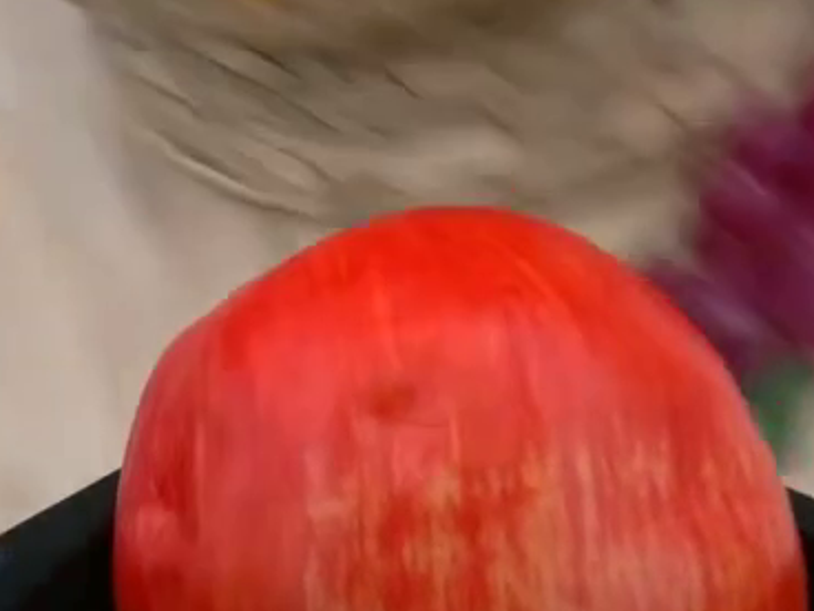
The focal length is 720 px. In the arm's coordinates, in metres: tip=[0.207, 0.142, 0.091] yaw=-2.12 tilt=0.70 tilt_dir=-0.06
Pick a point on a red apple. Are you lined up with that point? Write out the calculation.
Red apple: at (458, 477)
Going straight down, the gripper lands at: (432, 468)
Error right in the image ≈ 0.016 m
Error up in the image ≈ -0.004 m
Image right, in the arm's axes = (cos(yaw), sin(yaw)) = (cos(-2.12), sin(-2.12)) = (-0.522, -0.853)
Image up, in the arm's axes = (-sin(yaw), cos(yaw)) = (0.853, -0.522)
Move = error right × image right + error up × image up = 0.016 × (-0.522, -0.853) + (-0.004) × (0.853, -0.522) = (-0.012, -0.012) m
Target = tip + move = (0.207, 0.142) + (-0.012, -0.012) = (0.195, 0.130) m
Distance to move = √((-0.012)² + (-0.012)²) = 0.017 m
Lined up (within 0.02 m)? 0.017 < 0.02, so yes
